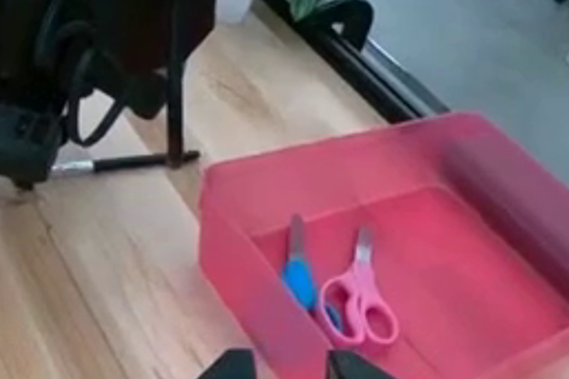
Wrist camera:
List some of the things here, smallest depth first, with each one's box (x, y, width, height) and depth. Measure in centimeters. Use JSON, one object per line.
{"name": "pink scissors", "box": [314, 226, 87, 122], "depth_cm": 46.2}
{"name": "blue scissors", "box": [283, 215, 58, 111], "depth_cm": 46.6}

